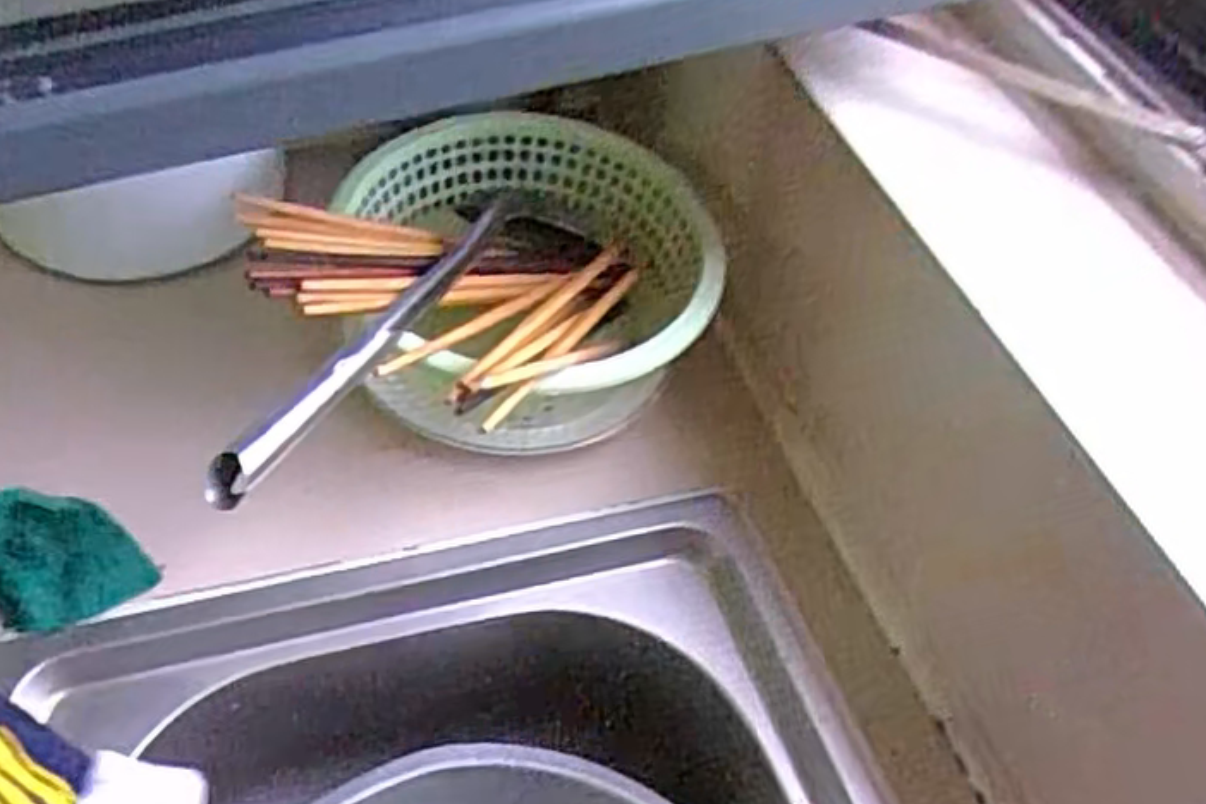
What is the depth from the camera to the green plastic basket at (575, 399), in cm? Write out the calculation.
Edge pixels: (330, 208), (706, 208)
Physical size across the view ≈ 22.1 cm
Apparent size = 706 − 330 = 376 px
Focal length ≈ 1100 px
Depth = focal length × physical size ÷ apparent size = 1100 × 22.1 ÷ 376 = 64.7 cm
